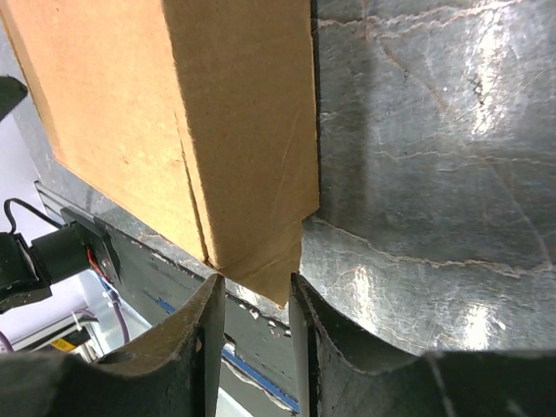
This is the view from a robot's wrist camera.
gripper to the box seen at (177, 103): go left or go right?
Left.

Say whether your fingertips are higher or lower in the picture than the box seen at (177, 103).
Lower.

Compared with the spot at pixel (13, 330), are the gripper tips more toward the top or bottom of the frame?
Top.

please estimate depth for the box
~0.10 meters.

